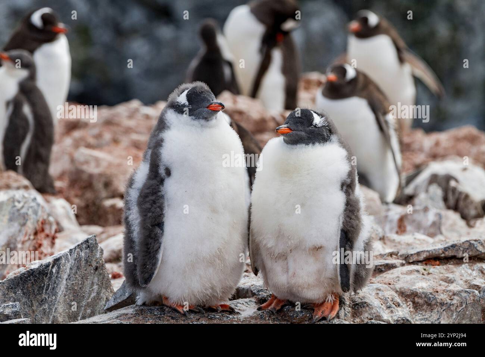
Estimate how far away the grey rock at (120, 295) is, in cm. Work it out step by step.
Opposite edges: (127, 283), (105, 311)
Real size ≈ 19.9 cm
Size in the image = √((127 − 105)² + (311 − 283)²) = 36 px
Focal length ≈ 650 px
Distance from the camera = focal length × real size / size in the image = 650 × 19.9 / 36 = 359.3 cm
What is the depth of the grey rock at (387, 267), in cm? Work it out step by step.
Opposite edges: (372, 273), (405, 262)
Real size ≈ 21.6 cm
Size in the image = √((405 − 372)² + (273 − 262)²) = 35 px
Distance from the camera = focal length × real size / size in the image = 650 × 21.6 / 35 = 401.1 cm
